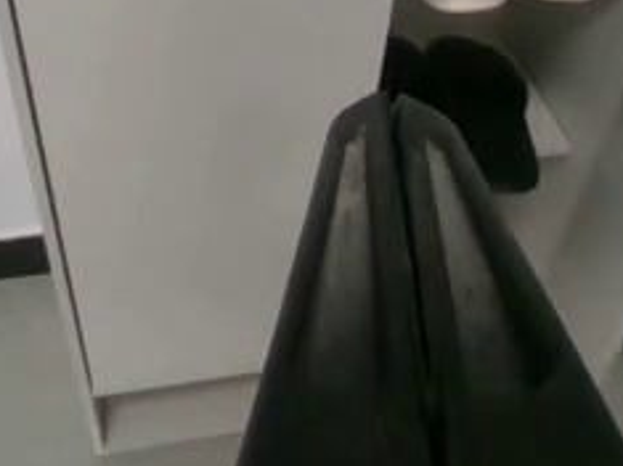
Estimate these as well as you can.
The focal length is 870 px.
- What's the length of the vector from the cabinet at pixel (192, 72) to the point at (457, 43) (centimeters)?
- 40.6 centimeters.
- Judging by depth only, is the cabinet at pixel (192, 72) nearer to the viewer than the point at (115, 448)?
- Yes.
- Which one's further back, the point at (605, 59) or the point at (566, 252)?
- The point at (566, 252).
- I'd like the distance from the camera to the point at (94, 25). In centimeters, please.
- 49.3 centimeters.
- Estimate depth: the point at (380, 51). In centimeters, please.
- 56.8 centimeters.
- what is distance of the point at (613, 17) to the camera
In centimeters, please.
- 71.7 centimeters.
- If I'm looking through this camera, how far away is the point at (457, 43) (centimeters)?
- 86.8 centimeters.
